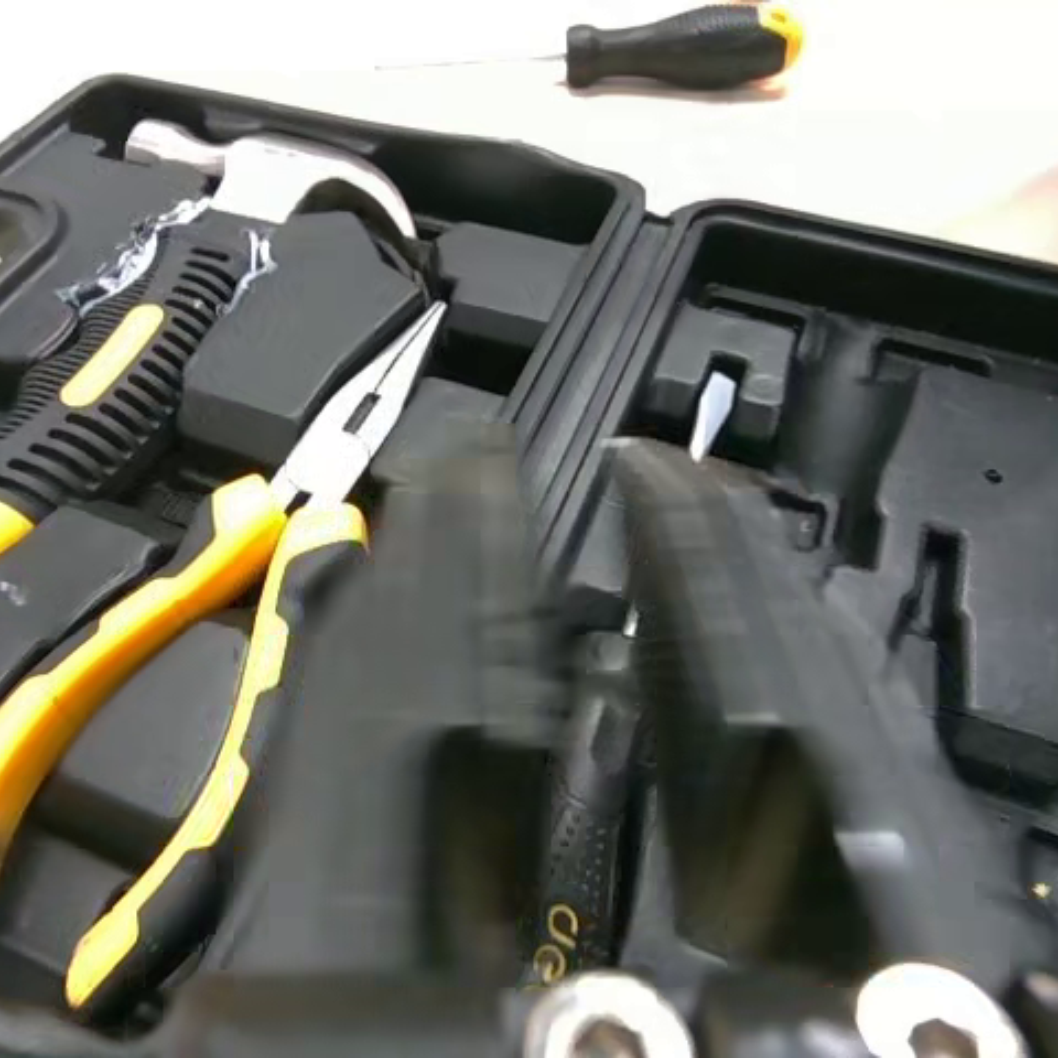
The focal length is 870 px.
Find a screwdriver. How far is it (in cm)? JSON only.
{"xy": [719, 45], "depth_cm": 34.2}
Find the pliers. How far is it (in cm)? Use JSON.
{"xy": [243, 530], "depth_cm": 16.6}
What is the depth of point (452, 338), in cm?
21.7
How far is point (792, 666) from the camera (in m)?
0.067
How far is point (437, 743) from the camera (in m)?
0.066
